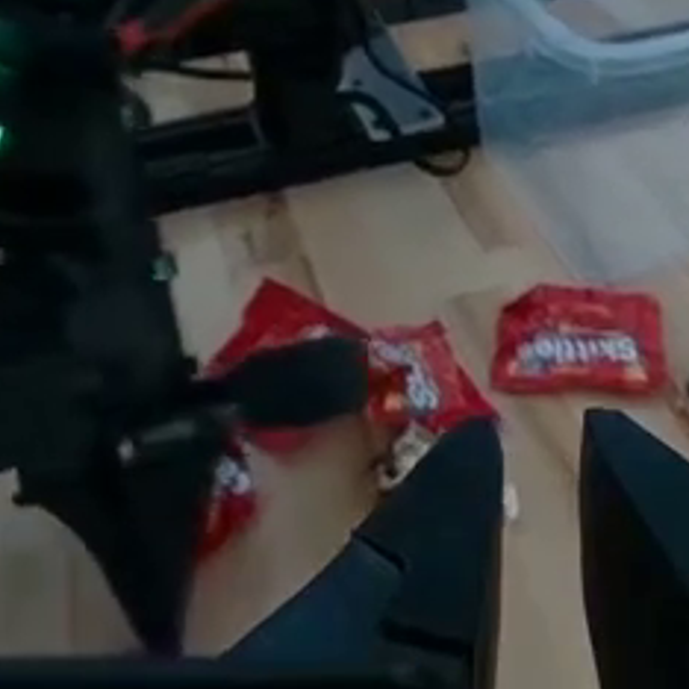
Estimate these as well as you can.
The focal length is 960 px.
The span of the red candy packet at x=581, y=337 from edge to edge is 3.2 in.
